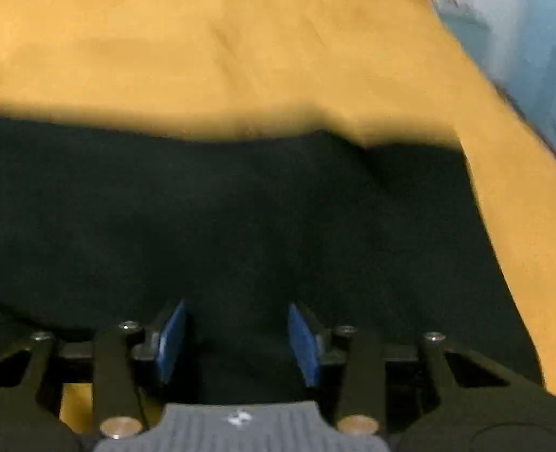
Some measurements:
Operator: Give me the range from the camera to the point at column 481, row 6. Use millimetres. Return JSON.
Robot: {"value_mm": 1605}
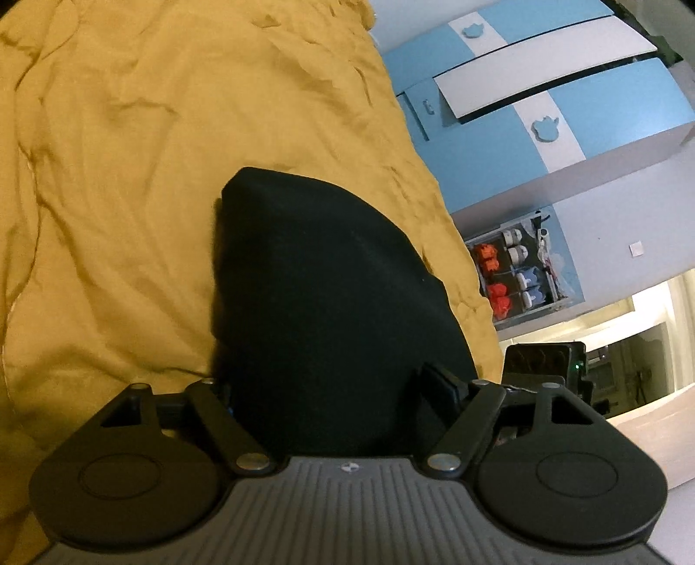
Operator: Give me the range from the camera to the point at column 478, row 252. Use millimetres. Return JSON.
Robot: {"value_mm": 1674}
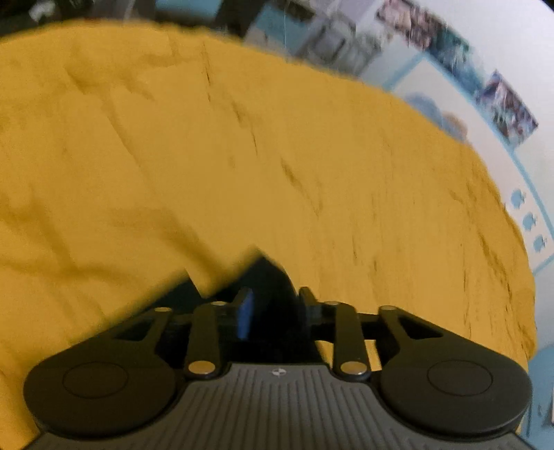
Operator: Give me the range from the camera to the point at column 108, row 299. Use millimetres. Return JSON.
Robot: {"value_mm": 142}
